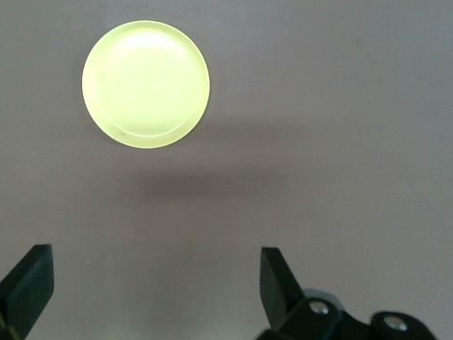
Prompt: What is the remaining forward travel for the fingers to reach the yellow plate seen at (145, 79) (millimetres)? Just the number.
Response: 381

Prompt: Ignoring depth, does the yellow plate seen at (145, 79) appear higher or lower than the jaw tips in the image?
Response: Higher.

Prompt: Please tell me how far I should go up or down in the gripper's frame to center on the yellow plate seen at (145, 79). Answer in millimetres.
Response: up 86

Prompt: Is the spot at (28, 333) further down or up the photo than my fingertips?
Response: Down.

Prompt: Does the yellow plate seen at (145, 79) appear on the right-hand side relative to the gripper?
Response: Nope.

